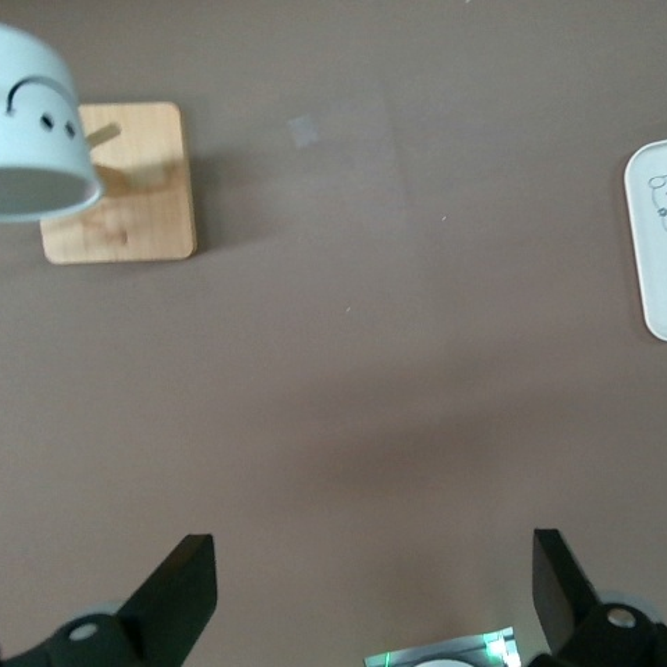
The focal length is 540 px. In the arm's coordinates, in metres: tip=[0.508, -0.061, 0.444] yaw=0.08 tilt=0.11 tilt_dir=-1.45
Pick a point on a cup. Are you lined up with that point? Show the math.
Cup: at (18, 139)
Spot straight below the gripper: (400, 317)
Offset right in the picture ≈ -0.204 m
Offset up in the picture ≈ 0.148 m
Picture right, in the arm's axes = (cos(yaw), sin(yaw)) = (cos(0.08), sin(0.08)) = (0.997, 0.080)
Picture up, in the arm's axes = (-sin(yaw), cos(yaw)) = (-0.080, 0.997)
Move = offset right · picture right + offset up · picture up = -0.204 · (0.997, 0.080) + 0.148 · (-0.080, 0.997) = (-0.215, 0.131) m
Goal = tip + move = (0.508, -0.061) + (-0.215, 0.131) = (0.293, 0.070) m
Distance to move = √((-0.215)² + 0.131²) = 0.252 m
Lined up (within 0.02 m)? 0.252 ≥ 0.02, so no
